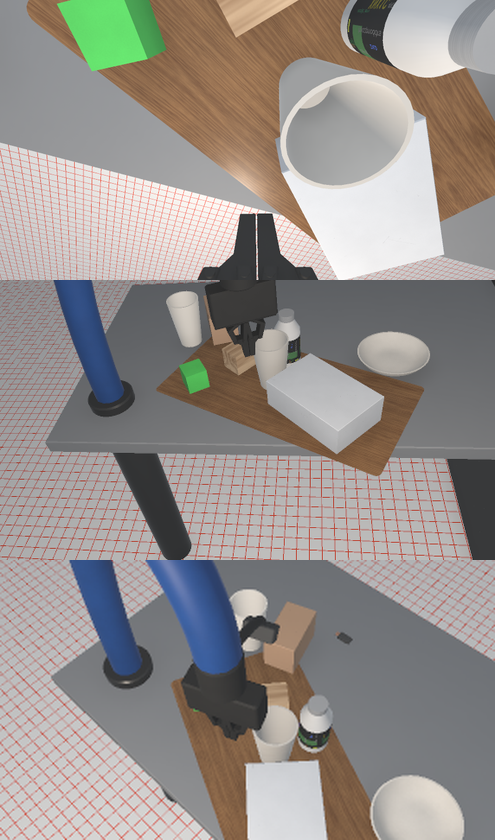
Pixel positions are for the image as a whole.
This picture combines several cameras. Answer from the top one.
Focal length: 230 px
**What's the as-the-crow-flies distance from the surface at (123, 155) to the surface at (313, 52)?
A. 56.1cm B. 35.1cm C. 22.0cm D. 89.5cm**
C

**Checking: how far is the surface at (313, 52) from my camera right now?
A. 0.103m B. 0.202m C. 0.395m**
B

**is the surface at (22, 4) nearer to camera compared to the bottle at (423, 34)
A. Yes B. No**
B

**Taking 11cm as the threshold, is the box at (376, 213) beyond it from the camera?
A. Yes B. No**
A

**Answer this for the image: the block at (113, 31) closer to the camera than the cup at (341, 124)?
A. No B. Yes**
B

